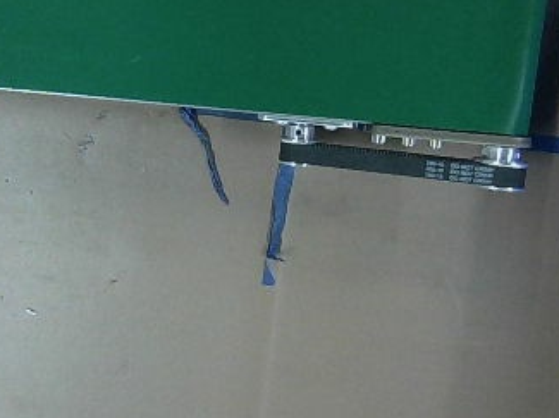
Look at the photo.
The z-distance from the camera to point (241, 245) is 477 mm.
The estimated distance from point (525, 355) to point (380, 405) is 92 mm.
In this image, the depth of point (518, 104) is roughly 400 mm.
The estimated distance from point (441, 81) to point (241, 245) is 155 mm.
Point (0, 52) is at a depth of 383 mm.
